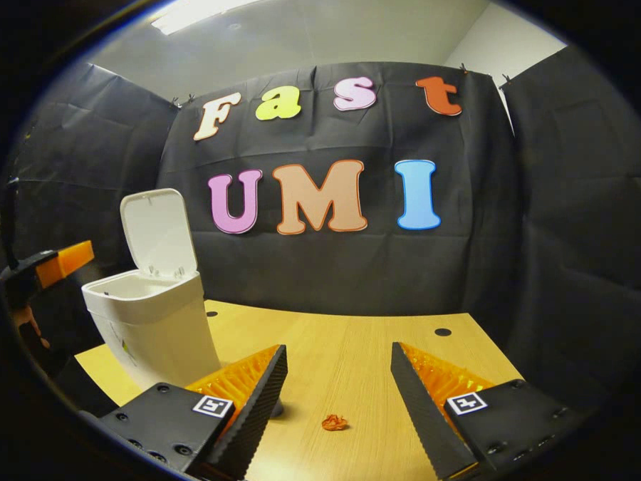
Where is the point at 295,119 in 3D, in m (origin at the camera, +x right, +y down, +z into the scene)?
(-0.120, -0.630, 0.936)

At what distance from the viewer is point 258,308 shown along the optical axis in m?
0.821

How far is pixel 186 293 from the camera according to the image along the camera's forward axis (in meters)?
0.326

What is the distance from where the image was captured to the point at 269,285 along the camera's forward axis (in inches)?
35.50

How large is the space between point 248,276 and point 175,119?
138.1 centimetres

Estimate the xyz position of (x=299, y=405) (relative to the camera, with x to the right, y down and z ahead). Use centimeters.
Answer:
(-4.3, 32.9, 31.5)

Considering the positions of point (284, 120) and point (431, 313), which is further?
point (284, 120)

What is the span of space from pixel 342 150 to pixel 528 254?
854 mm

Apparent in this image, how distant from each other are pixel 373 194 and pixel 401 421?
0.774 m

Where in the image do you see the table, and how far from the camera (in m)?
(345,354), 0.501 m

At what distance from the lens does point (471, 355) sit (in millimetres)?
423

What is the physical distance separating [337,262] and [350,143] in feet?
1.746

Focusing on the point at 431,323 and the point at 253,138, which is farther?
the point at 253,138

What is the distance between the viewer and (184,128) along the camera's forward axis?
1.135 meters

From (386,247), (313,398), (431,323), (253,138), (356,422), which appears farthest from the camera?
(253,138)

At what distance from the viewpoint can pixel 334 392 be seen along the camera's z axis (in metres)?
0.355

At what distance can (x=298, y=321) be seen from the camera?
2.309ft

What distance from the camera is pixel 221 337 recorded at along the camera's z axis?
1.893 ft
